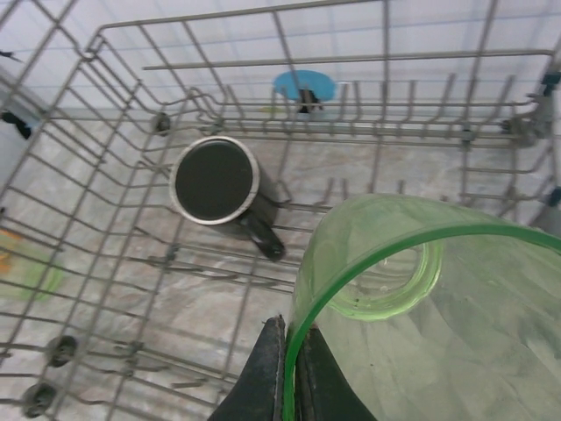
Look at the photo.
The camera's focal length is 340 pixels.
Which edge should a side-to-side scan start from, right or left, if the black mug at (221, 189) is meant to come after the green tumbler at (431, 297)?
1. left 2. right
Answer: 2. right
Would pulling the green tumbler at (431, 297) toward the black mug at (221, 189) mean dragging it to the left in the image?
1. yes 2. no
Answer: 1. yes
Flicking between left and right images of a stereo camera here, which would appear to jump less: the green tumbler at (431, 297) or the black mug at (221, 189)?
1. the black mug 2. the green tumbler
Answer: 1. the black mug
